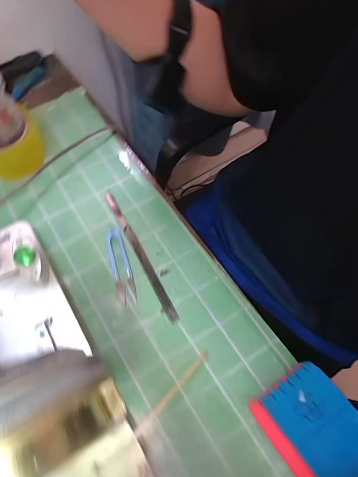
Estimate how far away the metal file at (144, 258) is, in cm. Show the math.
Edges: (107, 191), (176, 322)
Real size ~ 19.4 cm
Size in pixels = sqrt((176 - 107)**2 + (322 - 191)**2) = 148 px
Focal length ~ 270 px
Depth = focal length * real size / size in pixels = 270 * 19.4 / 148 = 35.4 cm
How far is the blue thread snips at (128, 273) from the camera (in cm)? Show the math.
Edges: (114, 227), (134, 301)
Real size ~ 9.9 cm
Size in pixels = sqrt((134 - 114)**2 + (301 - 227)**2) = 77 px
Depth = focal length * real size / size in pixels = 270 * 9.9 / 77 = 34.7 cm
